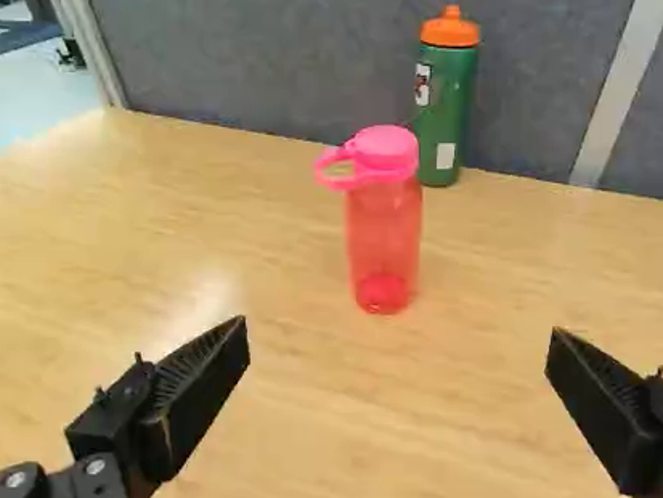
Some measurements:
Give the pixel coordinates of the table.
(543, 278)
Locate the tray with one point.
I can't tell, because I don't see any tray.
Point to a green bottle, then give the depth in centimetres.
(450, 110), 46.2 cm
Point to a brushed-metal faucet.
This image doesn't seem to have a brushed-metal faucet in it.
